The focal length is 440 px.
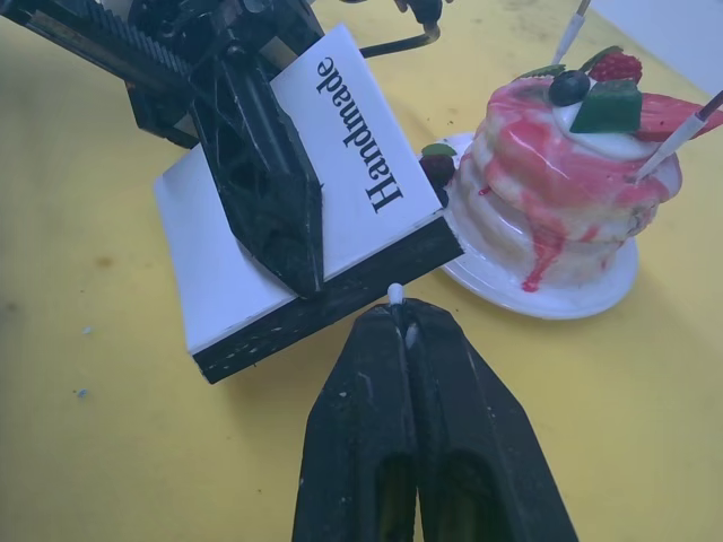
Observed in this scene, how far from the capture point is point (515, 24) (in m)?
0.378

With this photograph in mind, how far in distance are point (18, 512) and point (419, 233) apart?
143mm

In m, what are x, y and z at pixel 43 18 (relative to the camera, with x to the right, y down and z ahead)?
(-0.079, -0.063, 0.108)

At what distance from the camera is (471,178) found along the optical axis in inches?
7.80

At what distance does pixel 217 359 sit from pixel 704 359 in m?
0.218

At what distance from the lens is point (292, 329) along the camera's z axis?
0.401 feet

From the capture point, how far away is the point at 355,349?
3.05 inches

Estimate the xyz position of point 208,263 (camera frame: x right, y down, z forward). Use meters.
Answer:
(-0.046, -0.002, 0.133)

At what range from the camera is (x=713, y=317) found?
0.220 meters

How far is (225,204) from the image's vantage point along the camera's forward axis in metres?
0.126

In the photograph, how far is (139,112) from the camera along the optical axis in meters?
0.148

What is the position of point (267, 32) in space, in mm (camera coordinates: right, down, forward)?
(-28, -71, 131)

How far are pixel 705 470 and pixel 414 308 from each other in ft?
0.538

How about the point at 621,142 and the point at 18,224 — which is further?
the point at 18,224

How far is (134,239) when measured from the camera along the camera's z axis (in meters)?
0.191

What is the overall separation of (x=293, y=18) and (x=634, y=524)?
0.679ft

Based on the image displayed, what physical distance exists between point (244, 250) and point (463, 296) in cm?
11.3

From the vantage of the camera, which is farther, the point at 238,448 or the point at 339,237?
the point at 238,448

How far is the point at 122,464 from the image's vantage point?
0.141 metres

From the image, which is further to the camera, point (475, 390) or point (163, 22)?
point (163, 22)

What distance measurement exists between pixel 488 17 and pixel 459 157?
22.0 centimetres

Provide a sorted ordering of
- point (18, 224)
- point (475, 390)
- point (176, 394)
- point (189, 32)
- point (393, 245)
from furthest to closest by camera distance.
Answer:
point (18, 224), point (176, 394), point (189, 32), point (393, 245), point (475, 390)

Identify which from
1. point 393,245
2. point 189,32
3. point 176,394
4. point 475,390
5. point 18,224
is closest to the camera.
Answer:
point 475,390
